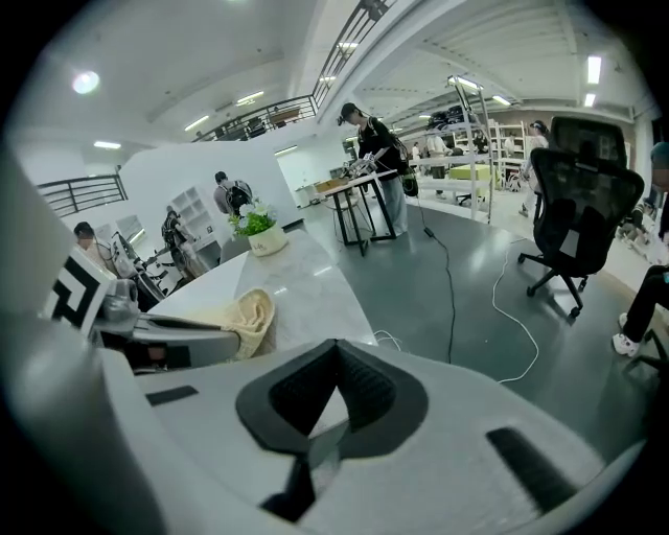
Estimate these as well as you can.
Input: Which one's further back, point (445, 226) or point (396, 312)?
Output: Point (445, 226).
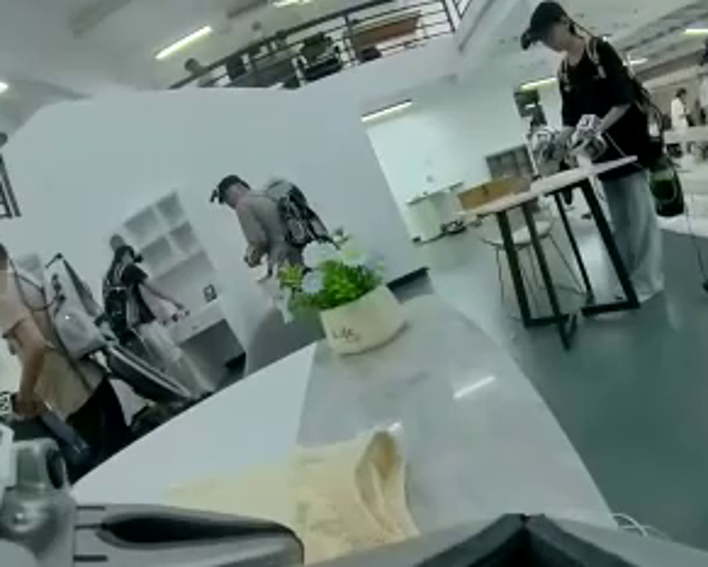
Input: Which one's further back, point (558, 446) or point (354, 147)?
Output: Point (354, 147).
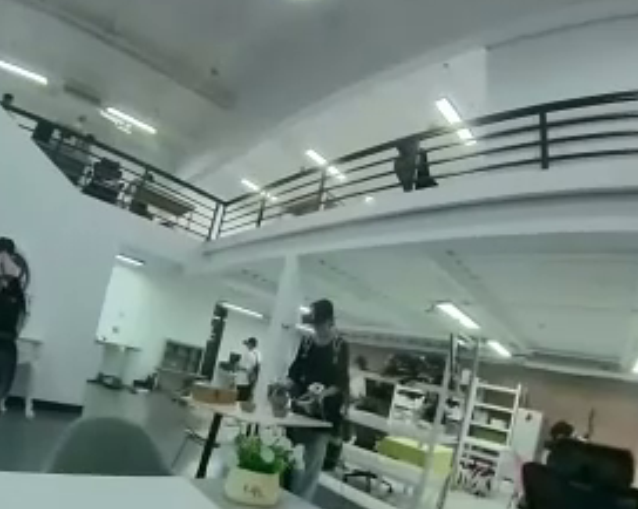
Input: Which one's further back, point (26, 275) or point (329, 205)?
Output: Point (329, 205).
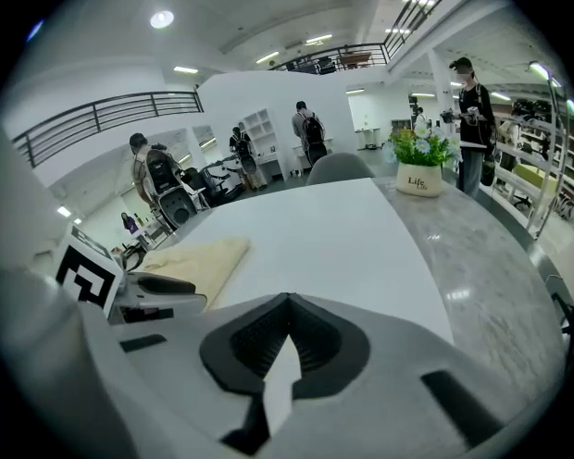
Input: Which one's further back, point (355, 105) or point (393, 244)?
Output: Point (355, 105).
